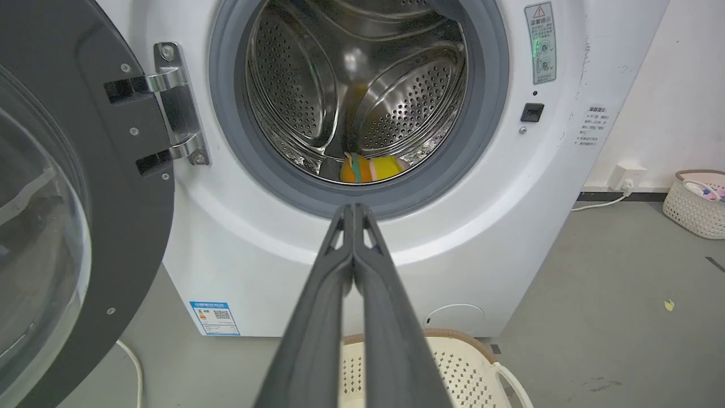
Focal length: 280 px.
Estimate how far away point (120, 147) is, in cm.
25.6
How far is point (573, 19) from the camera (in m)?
0.26
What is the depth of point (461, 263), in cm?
43.4
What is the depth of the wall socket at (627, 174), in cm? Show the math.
Real span ≈ 10.7 cm
Endpoints: (619, 190), (634, 163)
Span in the image = √((634 - 619)² + (190 - 163)²) = 31 px
Distance from the camera = focal length · real span / span in the image = 280 · 10.7 / 31 = 96.6 cm
